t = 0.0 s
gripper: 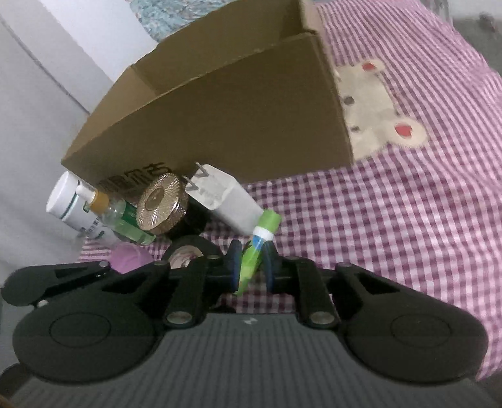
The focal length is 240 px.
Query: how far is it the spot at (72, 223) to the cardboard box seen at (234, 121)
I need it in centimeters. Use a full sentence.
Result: The real-world distance between the spot at (72, 223) and the cardboard box seen at (234, 121) is approximately 21 cm.
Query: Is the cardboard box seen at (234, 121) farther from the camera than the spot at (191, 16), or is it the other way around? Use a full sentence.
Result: In terms of distance to the camera, between the cardboard box seen at (234, 121) and the spot at (191, 16) the larger belongs to the spot at (191, 16).
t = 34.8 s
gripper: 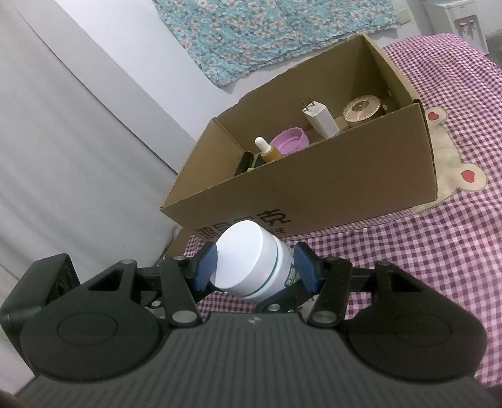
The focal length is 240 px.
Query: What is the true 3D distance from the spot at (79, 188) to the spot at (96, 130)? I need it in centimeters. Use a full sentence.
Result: The estimated distance from the spot at (96, 130) to the spot at (79, 188) is 35 cm.
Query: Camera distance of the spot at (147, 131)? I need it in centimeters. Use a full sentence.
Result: The camera is separated from the spot at (147, 131) by 126 cm.
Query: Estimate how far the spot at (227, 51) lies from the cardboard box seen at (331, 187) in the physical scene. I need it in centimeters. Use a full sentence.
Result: From the cardboard box seen at (331, 187) to the spot at (227, 51) it is 162 cm.
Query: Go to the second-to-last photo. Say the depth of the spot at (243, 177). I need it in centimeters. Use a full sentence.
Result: The spot at (243, 177) sits 21 cm from the camera.
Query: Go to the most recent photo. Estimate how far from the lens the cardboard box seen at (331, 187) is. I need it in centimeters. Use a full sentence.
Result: From the lens, the cardboard box seen at (331, 187) is about 22 cm away.
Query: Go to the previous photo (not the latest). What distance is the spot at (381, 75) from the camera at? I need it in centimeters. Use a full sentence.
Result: The estimated depth of the spot at (381, 75) from the camera is 21 cm.
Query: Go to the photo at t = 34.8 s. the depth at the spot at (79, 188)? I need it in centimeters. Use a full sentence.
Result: Relative to the camera, the spot at (79, 188) sits at a depth of 101 cm.
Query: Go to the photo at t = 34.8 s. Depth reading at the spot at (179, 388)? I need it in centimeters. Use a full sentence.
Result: The spot at (179, 388) has a depth from the camera of 3 cm.
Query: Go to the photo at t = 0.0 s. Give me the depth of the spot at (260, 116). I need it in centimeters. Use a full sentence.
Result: Relative to the camera, the spot at (260, 116) sits at a depth of 15 cm.
